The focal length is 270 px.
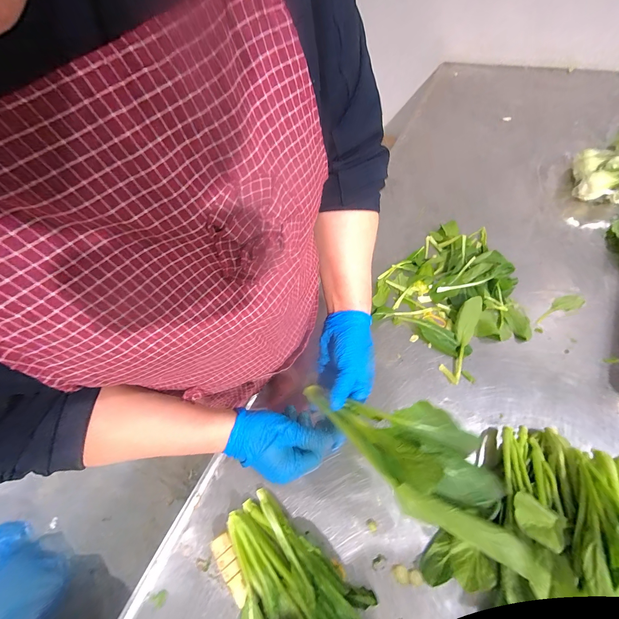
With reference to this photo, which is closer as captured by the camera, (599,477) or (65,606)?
(599,477)

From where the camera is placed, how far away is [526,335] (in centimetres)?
48.9

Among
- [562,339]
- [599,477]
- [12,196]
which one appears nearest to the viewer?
[12,196]

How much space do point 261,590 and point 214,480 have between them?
147 millimetres

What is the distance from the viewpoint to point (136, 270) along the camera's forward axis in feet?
0.520

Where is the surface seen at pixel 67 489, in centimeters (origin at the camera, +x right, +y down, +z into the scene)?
(-110.7, 82.3, 122.1)

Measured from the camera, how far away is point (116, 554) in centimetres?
106.6

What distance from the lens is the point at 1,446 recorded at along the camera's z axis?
8.76 inches

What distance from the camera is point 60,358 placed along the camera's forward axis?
15.8 centimetres

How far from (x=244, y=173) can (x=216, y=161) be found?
0.057 feet

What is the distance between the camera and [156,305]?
170 millimetres

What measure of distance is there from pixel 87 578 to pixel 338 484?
1.289 meters

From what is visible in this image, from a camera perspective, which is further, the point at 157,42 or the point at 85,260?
the point at 85,260

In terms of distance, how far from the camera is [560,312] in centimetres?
51.9

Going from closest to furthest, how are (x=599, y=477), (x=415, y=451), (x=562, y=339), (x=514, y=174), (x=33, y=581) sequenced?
(x=415, y=451), (x=599, y=477), (x=562, y=339), (x=514, y=174), (x=33, y=581)

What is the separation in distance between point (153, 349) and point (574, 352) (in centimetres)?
64.8

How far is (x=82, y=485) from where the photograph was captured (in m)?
1.239

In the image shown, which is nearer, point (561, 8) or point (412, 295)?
point (412, 295)

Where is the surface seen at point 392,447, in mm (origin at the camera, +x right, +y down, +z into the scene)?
(86, 143, 276)

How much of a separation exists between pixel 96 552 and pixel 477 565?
56.93 inches

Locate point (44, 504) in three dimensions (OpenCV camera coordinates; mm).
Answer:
(-1148, 843, 1153)

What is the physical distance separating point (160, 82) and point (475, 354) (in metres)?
0.549

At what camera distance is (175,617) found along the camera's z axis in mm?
337
